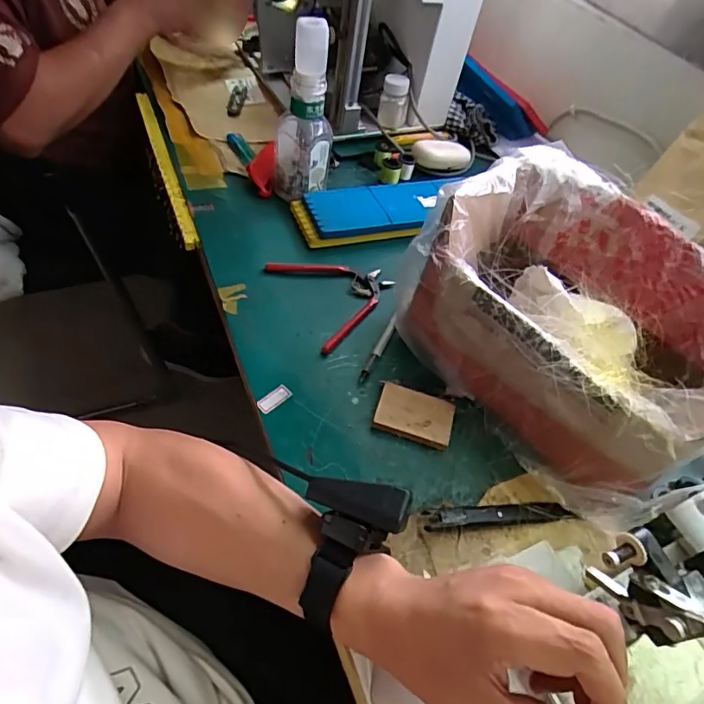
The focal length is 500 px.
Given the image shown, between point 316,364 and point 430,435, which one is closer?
point 430,435

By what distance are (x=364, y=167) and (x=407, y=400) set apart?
414 millimetres

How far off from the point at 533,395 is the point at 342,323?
0.710ft

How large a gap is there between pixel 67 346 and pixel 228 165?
2.009 ft

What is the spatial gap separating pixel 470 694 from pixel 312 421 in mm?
252

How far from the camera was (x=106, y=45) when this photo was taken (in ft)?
2.126

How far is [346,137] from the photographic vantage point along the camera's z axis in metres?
0.733

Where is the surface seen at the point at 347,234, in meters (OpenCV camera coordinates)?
(-0.006, -0.141, 0.606)

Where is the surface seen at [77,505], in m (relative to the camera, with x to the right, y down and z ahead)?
(-0.179, 0.100, 0.330)

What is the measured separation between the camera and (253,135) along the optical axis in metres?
0.732

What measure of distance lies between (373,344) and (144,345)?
0.717 m

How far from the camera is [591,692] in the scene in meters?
0.250

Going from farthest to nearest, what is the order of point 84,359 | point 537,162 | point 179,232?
point 84,359 → point 179,232 → point 537,162

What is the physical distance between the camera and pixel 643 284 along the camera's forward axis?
18.40 inches

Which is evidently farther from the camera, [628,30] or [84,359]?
[84,359]

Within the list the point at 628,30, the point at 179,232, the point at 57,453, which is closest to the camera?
the point at 57,453

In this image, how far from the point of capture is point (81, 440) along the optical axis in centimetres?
35.3

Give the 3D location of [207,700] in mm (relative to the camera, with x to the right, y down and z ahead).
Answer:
(-113, 273, 395)

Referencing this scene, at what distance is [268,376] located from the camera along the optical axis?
0.494 metres

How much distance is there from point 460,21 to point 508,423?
1.921 ft

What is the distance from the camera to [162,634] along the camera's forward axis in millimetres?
414

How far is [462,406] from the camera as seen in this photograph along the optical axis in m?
0.502
